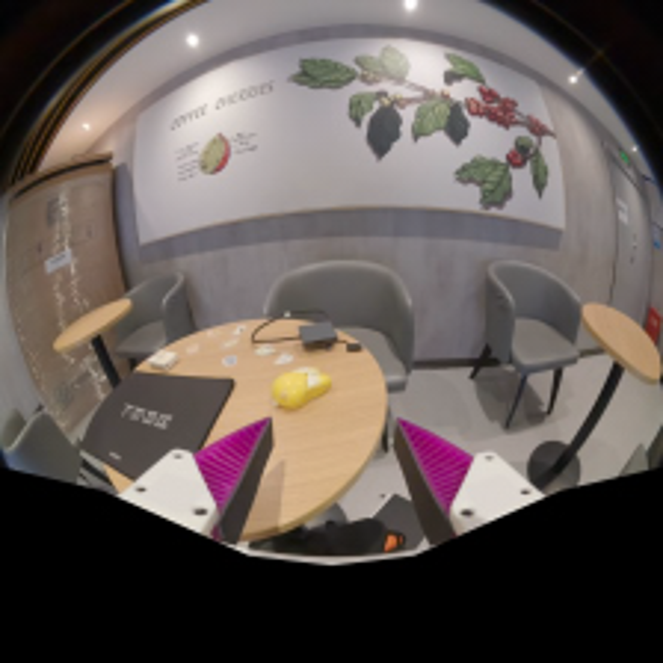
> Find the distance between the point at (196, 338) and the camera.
59.7 centimeters.
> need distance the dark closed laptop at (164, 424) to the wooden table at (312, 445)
24.2 centimeters.
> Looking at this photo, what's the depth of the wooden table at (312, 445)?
31.4 centimeters.
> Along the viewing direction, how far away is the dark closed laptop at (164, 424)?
32.9 centimeters.
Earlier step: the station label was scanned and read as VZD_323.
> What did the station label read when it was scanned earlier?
The station label read VZD_323.
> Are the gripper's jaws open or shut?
Open
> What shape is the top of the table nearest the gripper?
Round
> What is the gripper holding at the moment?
Nothing
